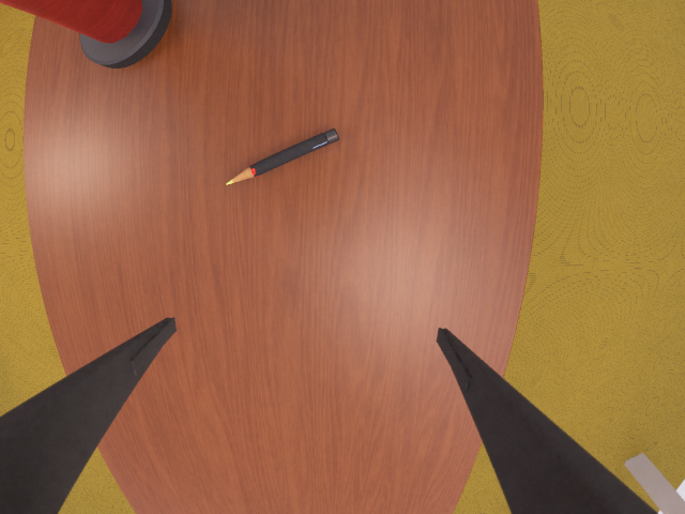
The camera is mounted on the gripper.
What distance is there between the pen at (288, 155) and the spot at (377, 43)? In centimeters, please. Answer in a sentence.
Taking depth into account, the pen at (288, 155) and the spot at (377, 43) are 11.6cm apart.
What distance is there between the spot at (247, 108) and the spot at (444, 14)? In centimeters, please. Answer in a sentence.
Taking depth into account, the spot at (247, 108) and the spot at (444, 14) are 18.2cm apart.
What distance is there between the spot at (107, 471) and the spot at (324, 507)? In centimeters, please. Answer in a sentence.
Taking depth into account, the spot at (107, 471) and the spot at (324, 507) are 194.0cm apart.
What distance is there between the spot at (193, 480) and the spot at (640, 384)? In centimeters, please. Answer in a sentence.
Taking depth into account, the spot at (193, 480) and the spot at (640, 384) are 228.7cm apart.
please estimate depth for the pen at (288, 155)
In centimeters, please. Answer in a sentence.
Measured from the camera, the pen at (288, 155) is 24.9cm away.
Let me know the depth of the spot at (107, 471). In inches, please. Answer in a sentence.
The range from the camera to the spot at (107, 471) is 55.6in.
